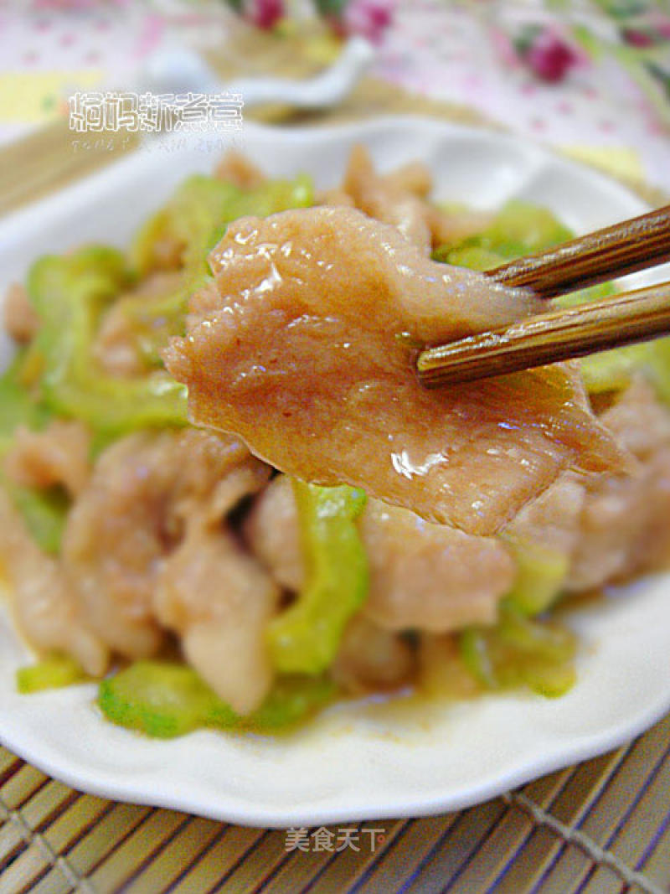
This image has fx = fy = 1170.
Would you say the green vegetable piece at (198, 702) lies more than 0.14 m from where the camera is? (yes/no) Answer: yes
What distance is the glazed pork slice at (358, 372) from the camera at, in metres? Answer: 0.186 m
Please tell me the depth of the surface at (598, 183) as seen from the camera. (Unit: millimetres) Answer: 302 mm
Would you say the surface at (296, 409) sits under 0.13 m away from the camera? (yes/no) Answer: no
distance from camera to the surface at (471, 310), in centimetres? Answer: 17.9 cm
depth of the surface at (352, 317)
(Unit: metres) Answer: 0.183 m
